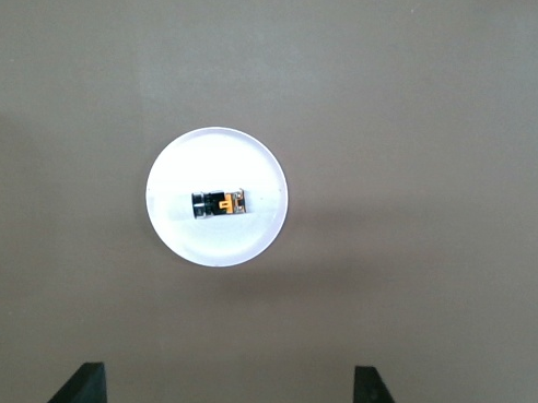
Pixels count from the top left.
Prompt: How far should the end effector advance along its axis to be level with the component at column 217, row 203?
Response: 39.0 centimeters

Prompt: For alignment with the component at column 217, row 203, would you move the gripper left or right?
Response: left

